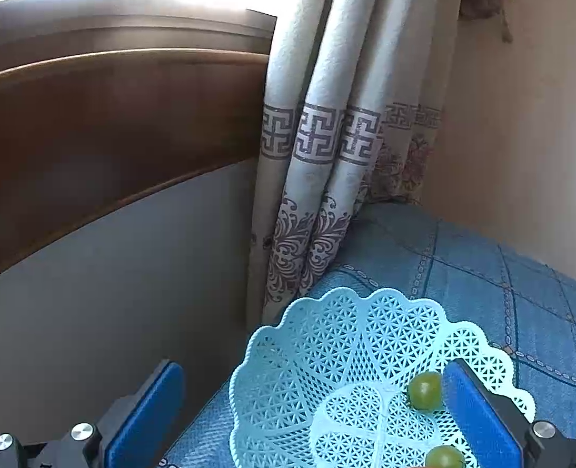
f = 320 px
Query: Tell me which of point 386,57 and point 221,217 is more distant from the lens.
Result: point 221,217
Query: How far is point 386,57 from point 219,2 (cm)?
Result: 23.3 cm
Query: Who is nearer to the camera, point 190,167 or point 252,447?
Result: point 252,447
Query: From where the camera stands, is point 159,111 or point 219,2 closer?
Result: point 159,111
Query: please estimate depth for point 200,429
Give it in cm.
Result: 18.9 cm
